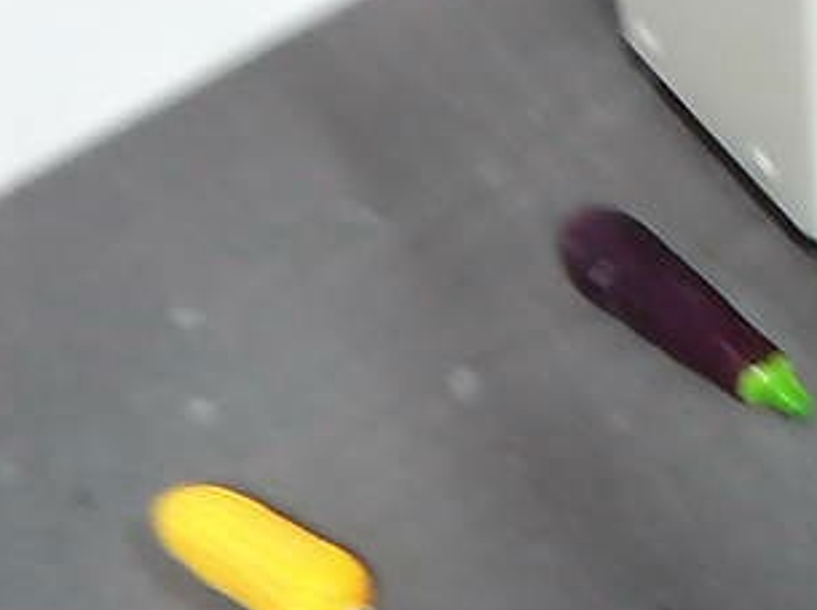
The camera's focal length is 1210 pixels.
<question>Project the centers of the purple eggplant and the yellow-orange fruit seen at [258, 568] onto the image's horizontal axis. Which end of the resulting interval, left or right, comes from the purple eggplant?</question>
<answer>right</answer>
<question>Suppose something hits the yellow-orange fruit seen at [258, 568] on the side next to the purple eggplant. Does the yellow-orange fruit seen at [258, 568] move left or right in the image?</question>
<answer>left</answer>
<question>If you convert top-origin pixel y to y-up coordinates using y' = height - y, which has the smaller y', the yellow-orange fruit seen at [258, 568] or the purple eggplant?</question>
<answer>the yellow-orange fruit</answer>
